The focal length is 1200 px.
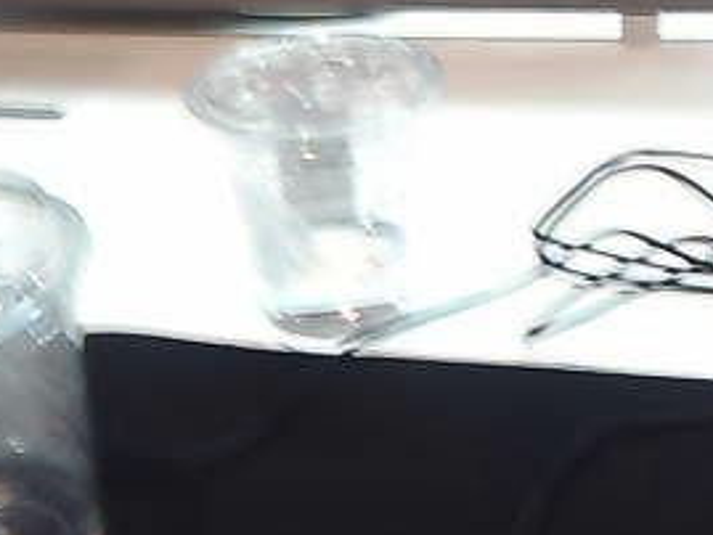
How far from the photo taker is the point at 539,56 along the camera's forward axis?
712mm

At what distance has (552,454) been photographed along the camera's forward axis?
1.327ft

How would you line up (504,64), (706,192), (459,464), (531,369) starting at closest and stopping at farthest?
(459,464), (531,369), (706,192), (504,64)

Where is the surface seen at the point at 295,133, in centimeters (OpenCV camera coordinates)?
(-2.1, -4.6, 41.2)

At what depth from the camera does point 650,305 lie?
1.585ft

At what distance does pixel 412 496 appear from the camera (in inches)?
15.47

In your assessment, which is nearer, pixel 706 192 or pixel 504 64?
pixel 706 192

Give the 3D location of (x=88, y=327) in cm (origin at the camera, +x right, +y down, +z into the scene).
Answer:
(-11.2, 2.5, 50.1)

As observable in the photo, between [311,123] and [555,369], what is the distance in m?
0.128

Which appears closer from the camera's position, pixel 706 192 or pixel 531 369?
pixel 531 369

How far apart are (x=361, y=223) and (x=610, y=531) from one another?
142 mm

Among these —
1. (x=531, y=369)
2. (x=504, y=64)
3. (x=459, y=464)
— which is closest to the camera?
(x=459, y=464)

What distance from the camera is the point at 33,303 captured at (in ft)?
0.953

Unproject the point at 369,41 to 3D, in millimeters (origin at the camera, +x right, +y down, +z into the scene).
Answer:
(5, -87, 463)

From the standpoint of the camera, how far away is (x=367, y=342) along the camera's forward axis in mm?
473

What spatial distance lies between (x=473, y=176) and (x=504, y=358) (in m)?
0.151

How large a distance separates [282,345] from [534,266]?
116mm

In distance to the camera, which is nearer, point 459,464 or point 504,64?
point 459,464

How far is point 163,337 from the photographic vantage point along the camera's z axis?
1.574ft

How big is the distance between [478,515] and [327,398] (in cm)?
8.0

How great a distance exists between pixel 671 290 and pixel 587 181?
9.9cm

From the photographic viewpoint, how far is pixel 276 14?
769 mm

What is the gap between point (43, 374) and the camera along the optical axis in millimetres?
300
